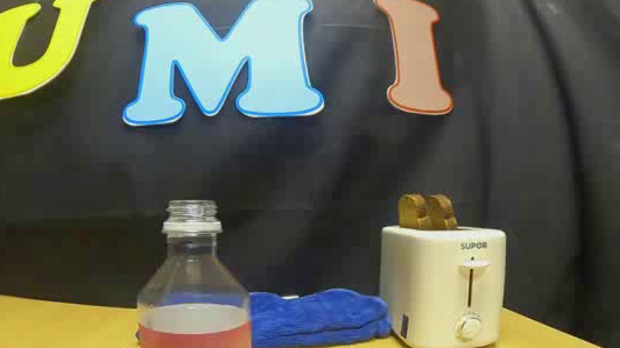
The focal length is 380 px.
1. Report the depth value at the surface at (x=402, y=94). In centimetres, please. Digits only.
64.0
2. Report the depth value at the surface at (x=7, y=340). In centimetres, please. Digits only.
31.7
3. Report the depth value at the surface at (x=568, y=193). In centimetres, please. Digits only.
63.7
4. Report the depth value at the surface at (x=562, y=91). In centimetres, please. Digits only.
67.2
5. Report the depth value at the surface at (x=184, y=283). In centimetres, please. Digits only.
14.8
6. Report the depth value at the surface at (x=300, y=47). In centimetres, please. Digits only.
62.6
